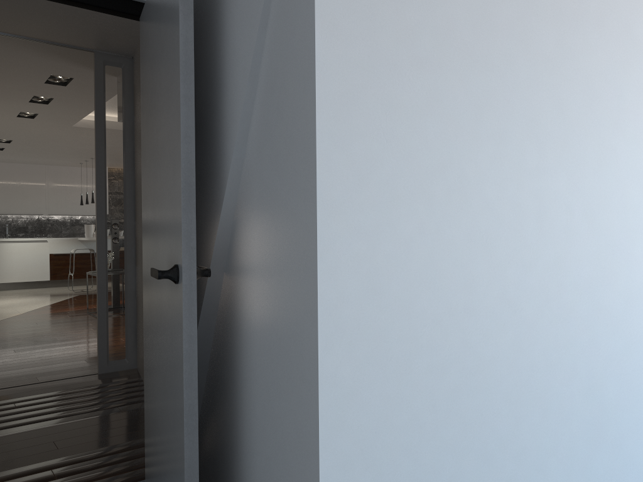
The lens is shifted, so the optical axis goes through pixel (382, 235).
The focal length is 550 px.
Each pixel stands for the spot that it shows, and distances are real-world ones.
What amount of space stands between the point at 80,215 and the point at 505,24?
1229cm

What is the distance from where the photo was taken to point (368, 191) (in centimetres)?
125

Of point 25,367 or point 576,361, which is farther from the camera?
point 25,367

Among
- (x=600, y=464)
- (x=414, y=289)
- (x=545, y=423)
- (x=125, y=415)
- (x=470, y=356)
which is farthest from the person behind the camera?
(x=125, y=415)

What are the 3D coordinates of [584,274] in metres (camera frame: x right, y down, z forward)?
(0.60, 0.12, 1.63)

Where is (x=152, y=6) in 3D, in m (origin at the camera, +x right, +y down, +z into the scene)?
(-0.87, -0.86, 2.08)

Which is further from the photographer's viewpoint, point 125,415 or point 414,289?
point 125,415

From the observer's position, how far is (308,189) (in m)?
1.23

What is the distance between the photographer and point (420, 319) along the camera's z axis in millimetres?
1326

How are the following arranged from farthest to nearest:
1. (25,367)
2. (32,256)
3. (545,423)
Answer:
(32,256)
(25,367)
(545,423)

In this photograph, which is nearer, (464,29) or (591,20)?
(464,29)

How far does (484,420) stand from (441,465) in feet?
0.53

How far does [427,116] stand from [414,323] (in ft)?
1.64

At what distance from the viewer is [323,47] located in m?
1.19

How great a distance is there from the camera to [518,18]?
149 centimetres

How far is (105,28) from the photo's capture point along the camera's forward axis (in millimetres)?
3801

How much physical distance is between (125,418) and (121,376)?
1.05m

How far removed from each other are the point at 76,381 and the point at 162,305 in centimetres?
271

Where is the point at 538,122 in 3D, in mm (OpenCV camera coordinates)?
(432, -314, 1528)

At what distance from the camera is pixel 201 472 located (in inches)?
90.0

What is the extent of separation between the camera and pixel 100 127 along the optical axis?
4277 millimetres

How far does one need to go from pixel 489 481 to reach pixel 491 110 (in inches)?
38.1

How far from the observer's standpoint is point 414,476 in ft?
4.32
